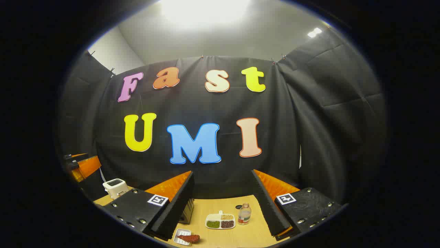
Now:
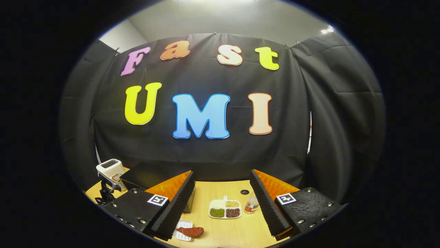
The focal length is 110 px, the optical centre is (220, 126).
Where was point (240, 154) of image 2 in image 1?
[232, 175]
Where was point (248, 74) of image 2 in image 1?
[236, 99]
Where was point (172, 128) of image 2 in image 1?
[169, 155]
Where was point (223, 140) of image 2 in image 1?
[216, 164]
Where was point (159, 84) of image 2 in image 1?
[154, 115]
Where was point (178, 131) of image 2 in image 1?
[174, 158]
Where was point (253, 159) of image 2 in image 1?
[245, 179]
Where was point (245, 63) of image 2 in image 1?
[232, 88]
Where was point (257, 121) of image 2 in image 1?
[246, 145]
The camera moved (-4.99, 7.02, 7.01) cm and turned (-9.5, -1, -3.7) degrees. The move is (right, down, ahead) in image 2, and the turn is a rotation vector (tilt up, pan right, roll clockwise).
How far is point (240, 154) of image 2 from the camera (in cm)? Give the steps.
Same point in image 1: (232, 175)
Lens distortion: too large to triangulate
Depth ≈ 67.2 cm
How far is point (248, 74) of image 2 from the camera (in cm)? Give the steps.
Same point in image 1: (236, 99)
Lens distortion: too large to triangulate
Depth ≈ 64.6 cm
